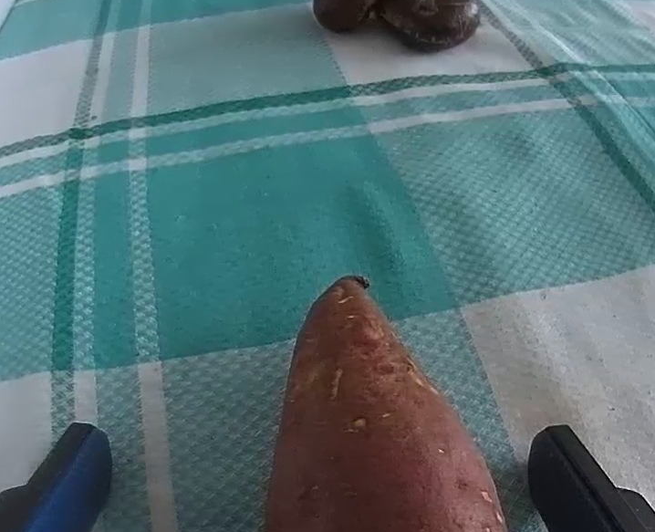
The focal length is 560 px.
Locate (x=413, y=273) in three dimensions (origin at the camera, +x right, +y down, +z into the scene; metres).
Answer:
(0.022, 0.002, 0.143)

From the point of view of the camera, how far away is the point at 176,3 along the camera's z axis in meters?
0.25

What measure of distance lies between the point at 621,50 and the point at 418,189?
0.492ft

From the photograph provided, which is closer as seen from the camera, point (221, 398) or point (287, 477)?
point (287, 477)

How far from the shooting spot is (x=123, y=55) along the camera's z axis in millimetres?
215

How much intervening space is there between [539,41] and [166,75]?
0.519 ft

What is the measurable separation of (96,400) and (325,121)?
113 millimetres

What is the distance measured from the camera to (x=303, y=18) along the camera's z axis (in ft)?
0.76

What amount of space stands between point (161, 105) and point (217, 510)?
0.466 feet

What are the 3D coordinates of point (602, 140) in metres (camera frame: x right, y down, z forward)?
(0.097, -0.044, 0.179)

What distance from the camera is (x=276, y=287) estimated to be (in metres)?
0.14

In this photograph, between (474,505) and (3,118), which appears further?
(3,118)

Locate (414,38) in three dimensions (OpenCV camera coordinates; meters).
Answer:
(0.036, -0.094, 0.218)

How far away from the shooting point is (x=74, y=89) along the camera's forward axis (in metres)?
0.20

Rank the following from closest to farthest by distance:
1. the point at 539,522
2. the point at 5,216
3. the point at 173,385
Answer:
the point at 539,522 < the point at 173,385 < the point at 5,216

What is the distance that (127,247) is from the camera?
14.9 cm

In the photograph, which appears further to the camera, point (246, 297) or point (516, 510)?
point (246, 297)

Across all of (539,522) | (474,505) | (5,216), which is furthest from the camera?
(5,216)

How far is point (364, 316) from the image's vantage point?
0.344ft

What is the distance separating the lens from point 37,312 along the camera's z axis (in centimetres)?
13.4

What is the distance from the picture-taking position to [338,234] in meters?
0.15

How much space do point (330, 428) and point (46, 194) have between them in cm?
12.8

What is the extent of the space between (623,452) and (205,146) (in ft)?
0.49
